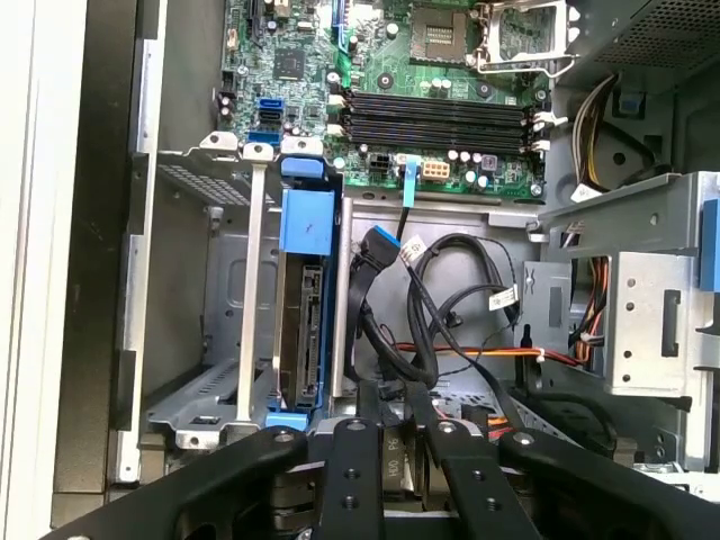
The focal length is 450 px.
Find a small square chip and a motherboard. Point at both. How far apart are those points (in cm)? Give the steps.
Small square chip: at (288, 68), depth ≈ 32.7 cm
Motherboard: at (371, 78), depth ≈ 33.1 cm
Gap in the image plane ≈ 6.2 cm
Depth gap = 33.1 − 32.7 = 0.4 cm
Distance = √(gap in the image plane² + depth gap²) = √(6.2² + 0.4²) = 6.2 cm
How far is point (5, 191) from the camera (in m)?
0.33
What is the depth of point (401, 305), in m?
0.34
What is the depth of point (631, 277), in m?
0.19
